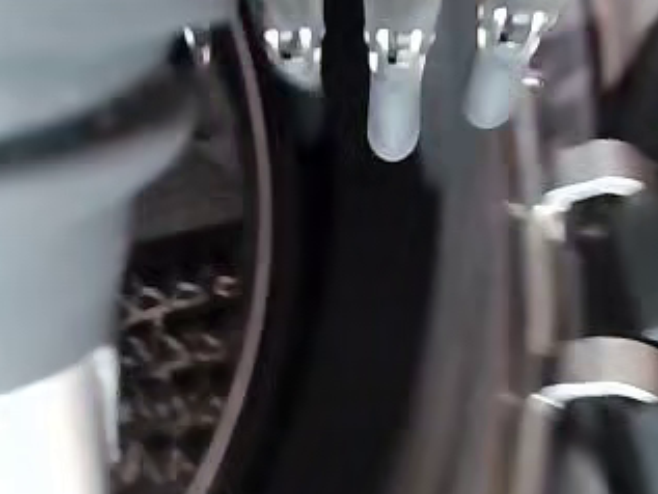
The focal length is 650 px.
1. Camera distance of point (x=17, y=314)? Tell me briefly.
I'd estimate 6.4 cm.
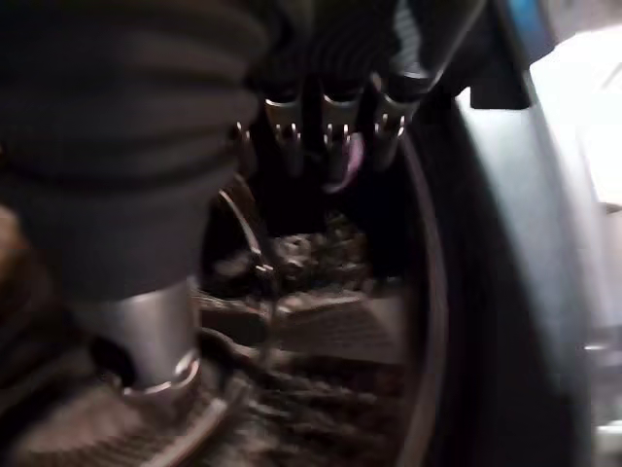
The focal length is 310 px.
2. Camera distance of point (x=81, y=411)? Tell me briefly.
I'd estimate 15.0 cm.
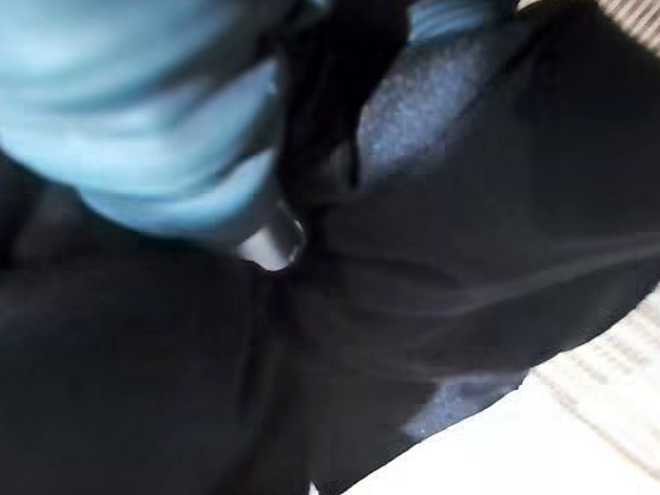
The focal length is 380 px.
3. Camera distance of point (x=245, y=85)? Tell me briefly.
I'd estimate 8.1 cm.
